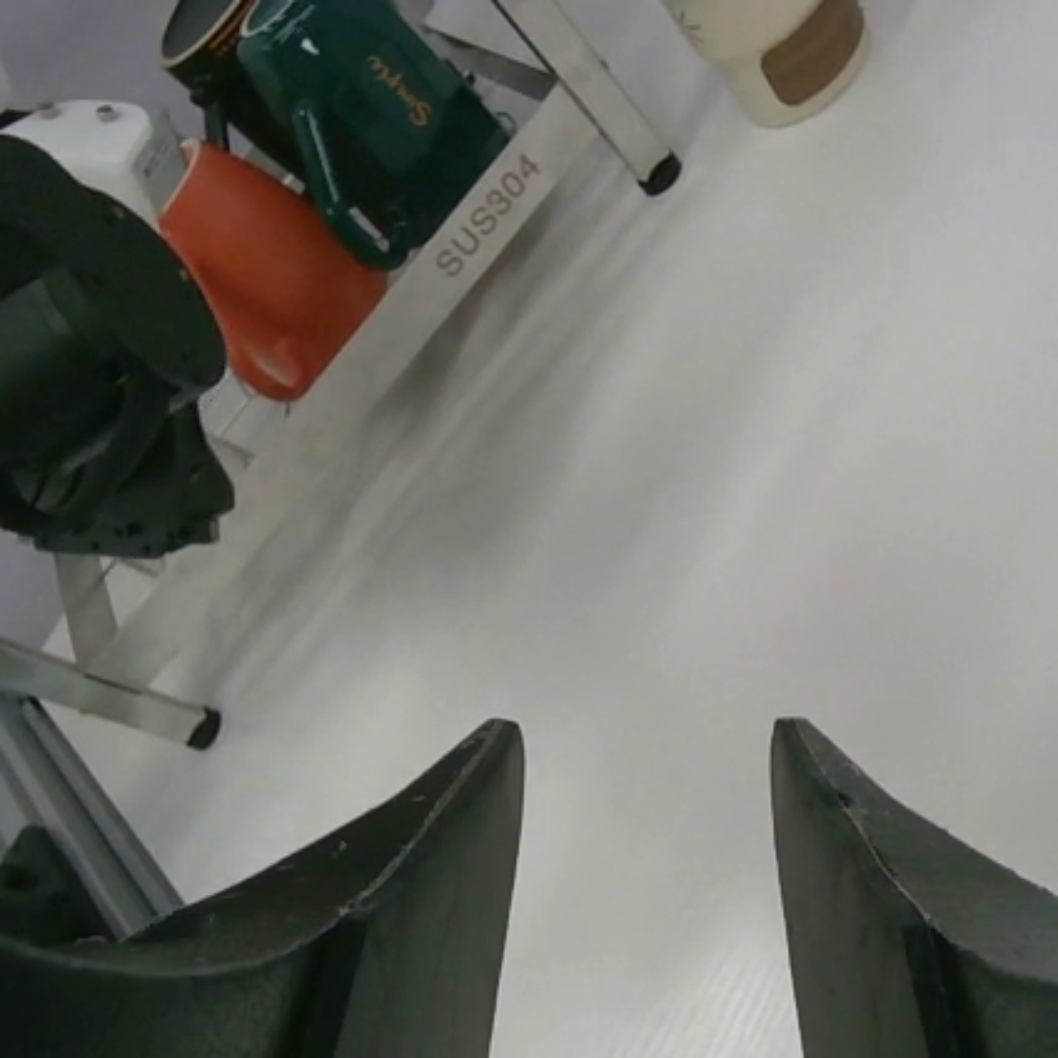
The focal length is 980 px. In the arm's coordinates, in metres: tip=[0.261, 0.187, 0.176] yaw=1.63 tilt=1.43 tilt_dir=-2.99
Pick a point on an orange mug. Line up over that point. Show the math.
Orange mug: pixel (288, 293)
Going straight down, the gripper lands at: (975, 934)
Error right in the picture ≈ -0.248 m
Error up in the picture ≈ 0.305 m
Picture right, in the arm's axes = (cos(yaw), sin(yaw)) = (cos(1.63), sin(1.63)) = (-0.059, 0.998)
Picture up, in the arm's axes = (-sin(yaw), cos(yaw)) = (-0.998, -0.059)
Move = error right × picture right + error up × picture up = -0.248 × (-0.059, 0.998) + 0.305 × (-0.998, -0.059) = (-0.290, -0.265) m
Target = tip + move = (0.261, 0.187) + (-0.290, -0.265) = (-0.029, -0.078) m
Length of the move = √((-0.290)² + (-0.265)²) = 0.393 m
Lined up before the move (within 0.02 m)? 0.393 ≥ 0.02, so no
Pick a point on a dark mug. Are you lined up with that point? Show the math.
Dark mug: pixel (395, 135)
Going straight down, the gripper lands at: (975, 934)
Error right in the picture ≈ -0.174 m
Error up in the picture ≈ 0.353 m
Picture right, in the arm's axes = (cos(yaw), sin(yaw)) = (cos(1.63), sin(1.63)) = (-0.059, 0.998)
Picture up, in the arm's axes = (-sin(yaw), cos(yaw)) = (-0.998, -0.059)
Move = error right × picture right + error up × picture up = -0.174 × (-0.059, 0.998) + 0.353 × (-0.998, -0.059) = (-0.342, -0.194) m
Target = tip + move = (0.261, 0.187) + (-0.342, -0.194) = (-0.081, -0.007) m
Length of the move = √((-0.342)² + (-0.194)²) = 0.393 m
Lined up (within 0.02 m)? 0.393 ≥ 0.02, so no
